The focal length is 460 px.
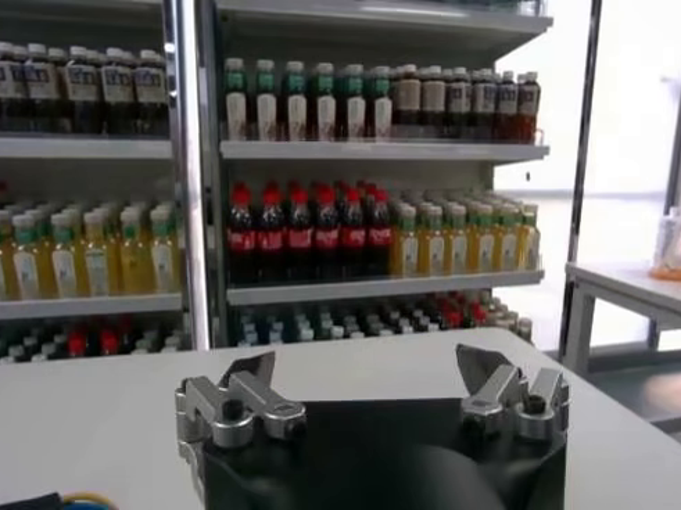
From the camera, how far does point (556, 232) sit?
1.902m

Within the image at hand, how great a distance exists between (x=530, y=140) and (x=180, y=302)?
102.6 centimetres

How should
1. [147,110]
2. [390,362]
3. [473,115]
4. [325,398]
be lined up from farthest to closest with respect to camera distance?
[473,115]
[147,110]
[390,362]
[325,398]

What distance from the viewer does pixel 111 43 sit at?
1298 mm

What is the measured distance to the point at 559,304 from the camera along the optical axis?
195.7 cm

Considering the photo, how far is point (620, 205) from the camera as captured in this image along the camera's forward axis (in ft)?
6.677

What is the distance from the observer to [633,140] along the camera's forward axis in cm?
197.8

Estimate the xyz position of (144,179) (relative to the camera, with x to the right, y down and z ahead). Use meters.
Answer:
(-0.587, -0.227, 1.404)

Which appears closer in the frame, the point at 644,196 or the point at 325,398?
the point at 325,398

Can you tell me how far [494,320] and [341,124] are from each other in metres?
0.703

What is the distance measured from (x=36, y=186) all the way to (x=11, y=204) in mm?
113

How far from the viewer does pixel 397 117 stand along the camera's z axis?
1.200 m

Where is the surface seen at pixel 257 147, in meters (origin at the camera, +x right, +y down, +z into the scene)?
(-0.194, -0.250, 1.084)

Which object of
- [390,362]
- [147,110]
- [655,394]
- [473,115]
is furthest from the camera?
[655,394]

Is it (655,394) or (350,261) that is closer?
(350,261)

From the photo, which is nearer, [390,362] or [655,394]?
[390,362]

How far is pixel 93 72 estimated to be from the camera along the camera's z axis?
3.415ft

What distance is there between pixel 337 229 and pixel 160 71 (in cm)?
54.9

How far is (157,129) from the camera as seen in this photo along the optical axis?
110.2 cm

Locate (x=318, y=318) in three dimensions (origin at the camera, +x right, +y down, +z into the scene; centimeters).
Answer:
(-6.3, 18.2, 132.7)

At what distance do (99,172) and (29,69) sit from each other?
1.289 feet

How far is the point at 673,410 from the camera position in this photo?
70.80 inches

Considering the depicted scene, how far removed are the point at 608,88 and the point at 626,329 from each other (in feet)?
3.831
